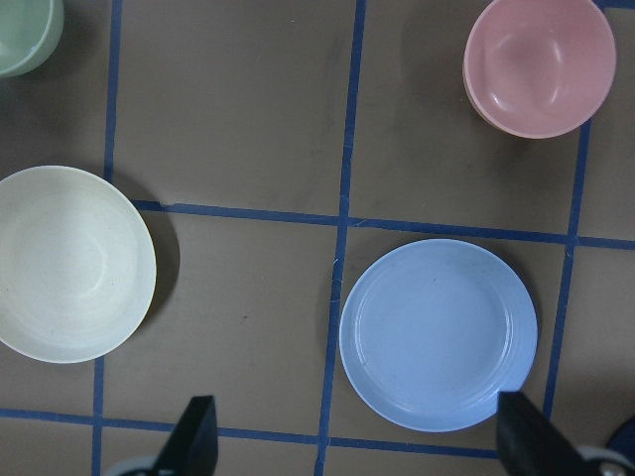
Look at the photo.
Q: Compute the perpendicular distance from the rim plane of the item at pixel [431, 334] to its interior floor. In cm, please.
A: around 1.7 centimetres
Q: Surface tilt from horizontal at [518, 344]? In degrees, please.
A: around 32°
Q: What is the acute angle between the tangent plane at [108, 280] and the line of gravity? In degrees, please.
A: around 89°
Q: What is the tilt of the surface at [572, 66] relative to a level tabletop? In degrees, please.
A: around 56°
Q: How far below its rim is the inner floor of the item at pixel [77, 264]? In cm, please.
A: around 1.9 centimetres
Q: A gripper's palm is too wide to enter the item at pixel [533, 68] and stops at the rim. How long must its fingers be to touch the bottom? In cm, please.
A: around 4.5 centimetres
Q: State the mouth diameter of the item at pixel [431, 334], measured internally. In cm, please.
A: around 19.3 centimetres
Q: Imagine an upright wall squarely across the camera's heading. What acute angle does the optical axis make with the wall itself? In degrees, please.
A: around 6°
